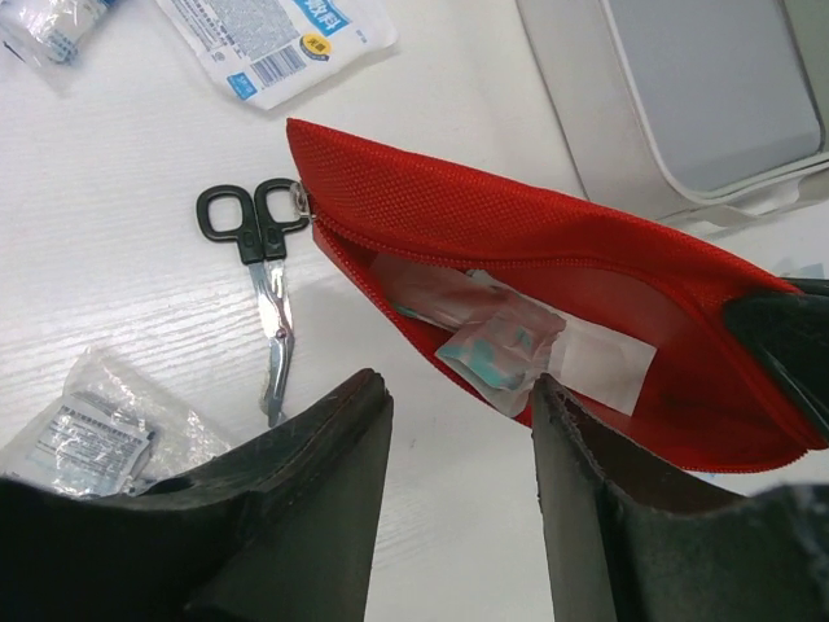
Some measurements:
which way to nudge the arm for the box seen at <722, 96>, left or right Confirmed: right.
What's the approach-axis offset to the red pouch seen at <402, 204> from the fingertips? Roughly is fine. The red pouch seen at <402, 204>: 0.02 m.
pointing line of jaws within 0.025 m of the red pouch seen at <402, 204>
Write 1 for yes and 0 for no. 0
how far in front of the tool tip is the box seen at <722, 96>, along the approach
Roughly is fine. The box seen at <722, 96>: 0.34 m.
